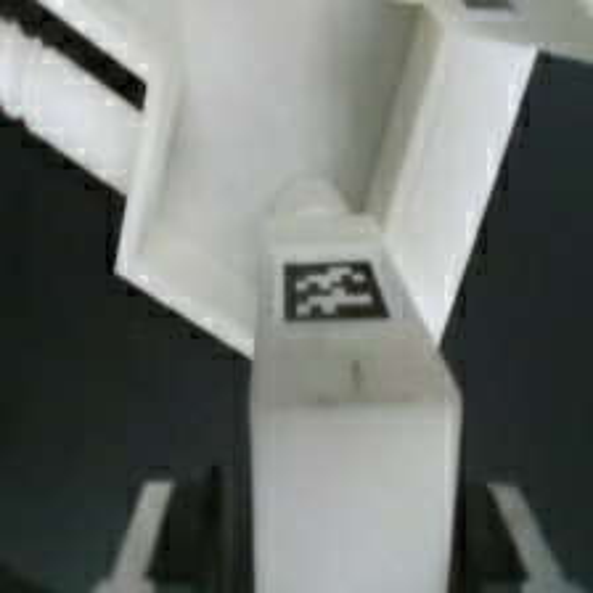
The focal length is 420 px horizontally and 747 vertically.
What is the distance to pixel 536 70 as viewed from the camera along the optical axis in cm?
14.0

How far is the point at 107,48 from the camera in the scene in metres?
0.111

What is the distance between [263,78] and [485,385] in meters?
0.106

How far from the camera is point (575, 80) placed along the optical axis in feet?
0.465

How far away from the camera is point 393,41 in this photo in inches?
5.29

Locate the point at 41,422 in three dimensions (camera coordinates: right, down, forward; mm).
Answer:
(-96, 27, 155)

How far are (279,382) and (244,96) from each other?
85 mm

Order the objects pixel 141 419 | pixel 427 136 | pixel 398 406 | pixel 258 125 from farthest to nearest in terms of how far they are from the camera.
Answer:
pixel 141 419, pixel 258 125, pixel 427 136, pixel 398 406

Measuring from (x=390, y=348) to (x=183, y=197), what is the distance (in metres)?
0.091

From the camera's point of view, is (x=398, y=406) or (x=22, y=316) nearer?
(x=398, y=406)

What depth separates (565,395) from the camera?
0.165 metres

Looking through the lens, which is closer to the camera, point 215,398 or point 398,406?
point 398,406

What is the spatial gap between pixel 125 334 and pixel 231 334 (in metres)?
0.051

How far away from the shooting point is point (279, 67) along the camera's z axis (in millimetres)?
134

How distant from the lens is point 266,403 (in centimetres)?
6.0

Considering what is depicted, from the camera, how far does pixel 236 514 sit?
168 millimetres

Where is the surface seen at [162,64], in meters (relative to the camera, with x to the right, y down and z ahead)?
(-0.036, -0.033, 0.109)

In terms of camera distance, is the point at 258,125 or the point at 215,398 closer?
the point at 258,125

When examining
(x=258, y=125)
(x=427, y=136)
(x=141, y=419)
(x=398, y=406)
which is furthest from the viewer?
(x=141, y=419)

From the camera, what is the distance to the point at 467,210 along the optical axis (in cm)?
11.6

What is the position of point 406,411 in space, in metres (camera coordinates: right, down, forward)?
(0.015, 0.010, 0.060)

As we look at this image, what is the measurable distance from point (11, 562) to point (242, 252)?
11.9 cm
